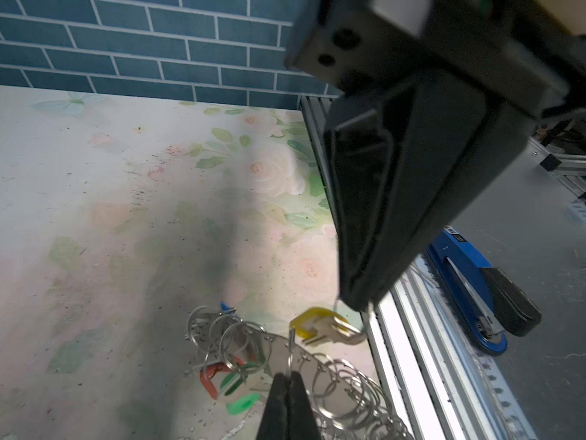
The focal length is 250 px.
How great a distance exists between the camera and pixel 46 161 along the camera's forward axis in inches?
14.15

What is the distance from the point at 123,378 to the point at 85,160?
319 millimetres

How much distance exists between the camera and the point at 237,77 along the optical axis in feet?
1.900

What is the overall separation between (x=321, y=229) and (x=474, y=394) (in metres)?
0.234

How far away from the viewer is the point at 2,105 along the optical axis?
1.417 feet

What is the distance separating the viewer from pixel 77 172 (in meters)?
0.354

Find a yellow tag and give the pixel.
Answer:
[311,318]

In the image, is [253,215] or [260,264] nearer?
[260,264]

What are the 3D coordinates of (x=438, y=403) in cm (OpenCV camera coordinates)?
(14.2, 16.7, 23.1)

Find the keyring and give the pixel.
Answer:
(286, 352)

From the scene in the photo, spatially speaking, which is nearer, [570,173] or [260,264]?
[260,264]

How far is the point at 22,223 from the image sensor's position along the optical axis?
28.7cm

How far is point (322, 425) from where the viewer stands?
200 millimetres

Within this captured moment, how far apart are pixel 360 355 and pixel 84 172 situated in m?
0.434

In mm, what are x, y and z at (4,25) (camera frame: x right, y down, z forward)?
(-524, -331, 462)

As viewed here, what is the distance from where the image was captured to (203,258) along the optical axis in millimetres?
293

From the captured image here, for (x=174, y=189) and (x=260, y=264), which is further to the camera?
(x=174, y=189)

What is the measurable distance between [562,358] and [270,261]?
0.351 m

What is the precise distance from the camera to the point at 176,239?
30.3 centimetres
